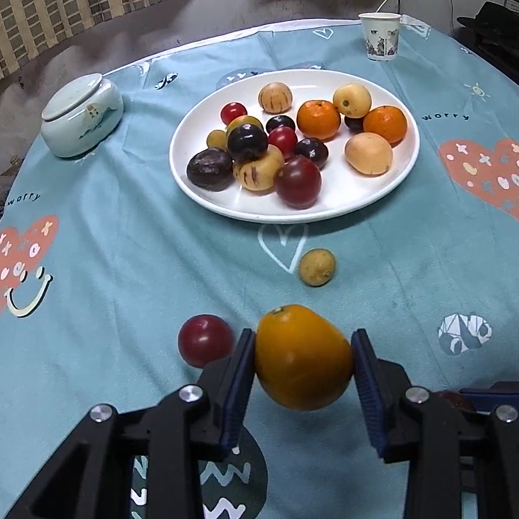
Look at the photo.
[request] In a camera coordinate system whose z axis points into the scene, would the small yellow-green fruit at pixel [316, 267] sit at a higher z than the orange fruit at pixel [303, 358]?
Options: yes | no
[reply] yes
[request] From the camera's view, would pushing the pale lidded ceramic jar on its right side make it slide toward the red plum?
Options: no | yes
[reply] no
[request] True or false: the paper cup is not smaller than the small yellow-green fruit at pixel [316, 267] in real life?
Options: false | true
[reply] true
[request] If a sonar at the camera pinged, whose echo would come back last, the orange fruit at pixel [303, 358] or the paper cup?
Options: the paper cup | the orange fruit
[reply] the paper cup
[request] After exchanging the two side halves of this picture, would the right half contain the pale lidded ceramic jar?
Options: yes | no
[reply] yes
[request] If the camera moved only as far as the paper cup is away, would it still fall short of the small yellow-green fruit at pixel [316, 267]?
Options: yes | no
[reply] no
